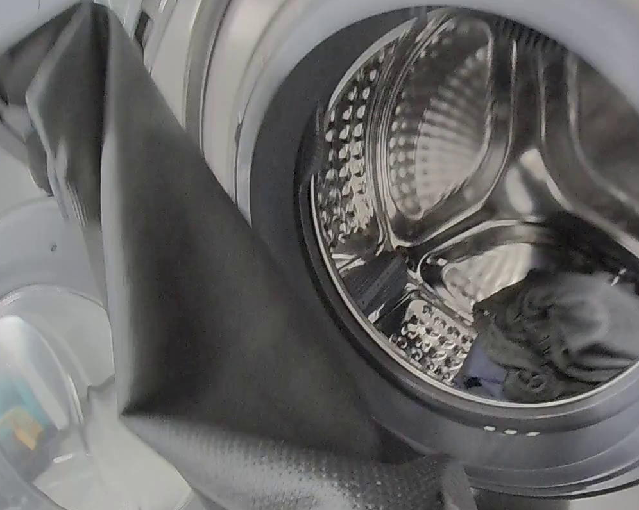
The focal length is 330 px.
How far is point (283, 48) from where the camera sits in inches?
7.01

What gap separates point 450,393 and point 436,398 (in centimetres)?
1.5

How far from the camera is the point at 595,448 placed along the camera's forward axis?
0.436 ft

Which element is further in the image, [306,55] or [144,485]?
[144,485]

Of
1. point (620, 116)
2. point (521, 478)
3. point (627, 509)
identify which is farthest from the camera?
point (620, 116)

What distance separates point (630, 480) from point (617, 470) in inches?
0.45

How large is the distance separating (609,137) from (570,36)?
29.3 cm

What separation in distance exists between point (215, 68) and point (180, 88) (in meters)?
0.054

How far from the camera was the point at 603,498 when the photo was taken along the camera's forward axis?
12.1 cm

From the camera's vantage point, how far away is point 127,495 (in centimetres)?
32.2

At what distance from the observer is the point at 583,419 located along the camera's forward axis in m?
0.168

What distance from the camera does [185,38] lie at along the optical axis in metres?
0.239

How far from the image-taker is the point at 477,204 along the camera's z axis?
0.414 m

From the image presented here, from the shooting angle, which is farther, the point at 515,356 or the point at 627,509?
the point at 515,356

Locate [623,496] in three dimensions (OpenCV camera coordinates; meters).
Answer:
(0.172, 0.140, 0.110)

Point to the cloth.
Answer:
(348,493)

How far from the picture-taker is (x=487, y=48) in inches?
13.32

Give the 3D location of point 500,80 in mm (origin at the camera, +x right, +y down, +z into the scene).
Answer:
(196, -212, 335)
